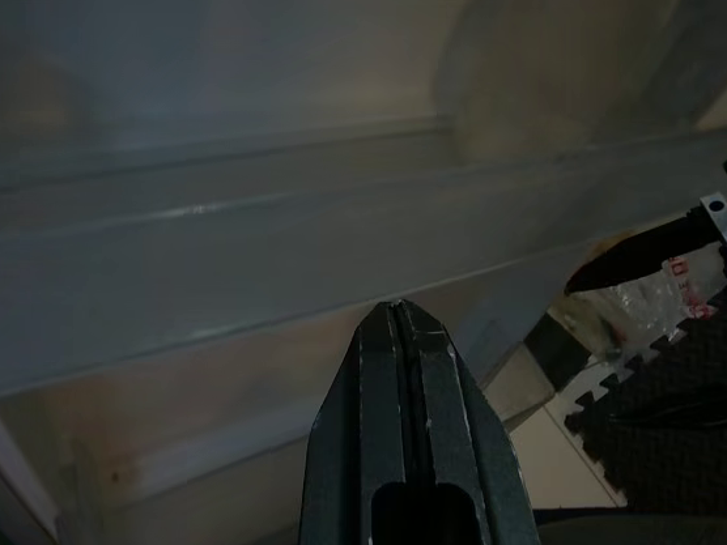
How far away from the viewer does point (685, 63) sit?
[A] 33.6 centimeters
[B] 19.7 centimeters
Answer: A
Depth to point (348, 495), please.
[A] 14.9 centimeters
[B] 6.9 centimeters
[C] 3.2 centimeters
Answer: B
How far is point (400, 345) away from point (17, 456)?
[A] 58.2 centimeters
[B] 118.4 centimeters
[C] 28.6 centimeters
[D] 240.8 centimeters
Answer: C
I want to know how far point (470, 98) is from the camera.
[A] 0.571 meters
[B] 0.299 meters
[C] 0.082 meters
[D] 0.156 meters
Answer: B
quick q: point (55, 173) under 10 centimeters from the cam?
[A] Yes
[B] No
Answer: B
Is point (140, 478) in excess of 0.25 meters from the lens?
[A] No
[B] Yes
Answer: B
